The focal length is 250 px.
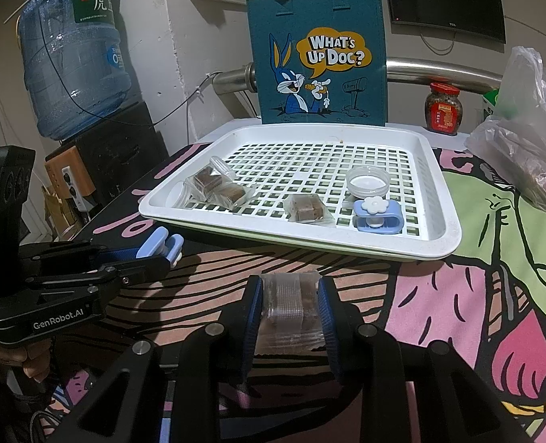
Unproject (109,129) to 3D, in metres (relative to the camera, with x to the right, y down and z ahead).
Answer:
(-0.347, -0.191, 0.409)

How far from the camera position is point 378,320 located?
0.143 metres

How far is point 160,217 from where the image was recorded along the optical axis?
0.223 metres

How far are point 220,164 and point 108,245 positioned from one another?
17.9cm

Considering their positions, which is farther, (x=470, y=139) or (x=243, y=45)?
(x=243, y=45)

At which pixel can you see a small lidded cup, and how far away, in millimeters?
[367,183], 204 millimeters

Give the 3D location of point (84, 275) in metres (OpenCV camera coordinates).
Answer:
(-0.116, 0.033, 0.116)

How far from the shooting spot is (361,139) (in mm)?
336

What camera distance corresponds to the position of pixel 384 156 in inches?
11.76

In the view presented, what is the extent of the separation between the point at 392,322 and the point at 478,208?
0.589ft

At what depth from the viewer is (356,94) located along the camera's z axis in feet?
1.283

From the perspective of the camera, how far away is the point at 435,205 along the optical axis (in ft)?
0.598

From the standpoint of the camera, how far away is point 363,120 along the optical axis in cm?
41.1

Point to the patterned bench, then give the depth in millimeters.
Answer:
[487,271], 142 millimeters

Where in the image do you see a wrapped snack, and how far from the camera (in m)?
[287,303], 0.113 m

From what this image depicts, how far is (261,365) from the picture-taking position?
0.134 meters

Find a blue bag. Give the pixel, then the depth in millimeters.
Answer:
(319, 55), 378 millimeters

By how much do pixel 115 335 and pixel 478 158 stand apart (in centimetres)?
51.0

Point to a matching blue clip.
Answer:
[377, 217]

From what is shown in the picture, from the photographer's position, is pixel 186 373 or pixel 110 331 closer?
pixel 186 373

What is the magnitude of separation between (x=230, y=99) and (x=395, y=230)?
63.0cm

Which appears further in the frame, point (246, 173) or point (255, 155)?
point (255, 155)
